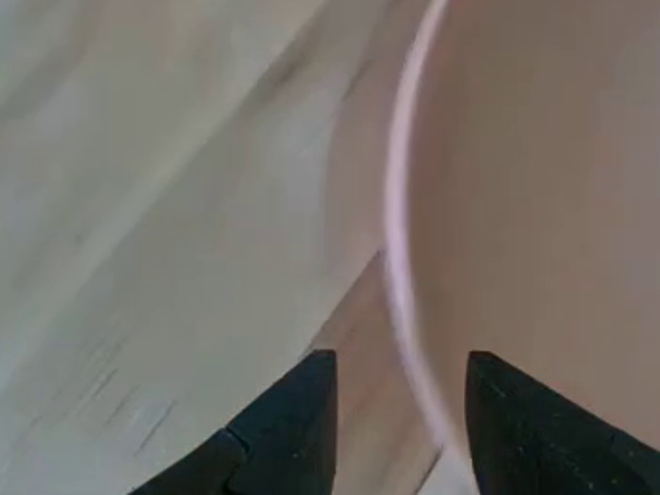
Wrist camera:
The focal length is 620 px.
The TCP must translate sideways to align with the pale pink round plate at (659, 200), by 7.5 centimetres to the right.
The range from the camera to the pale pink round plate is 17.2 centimetres.
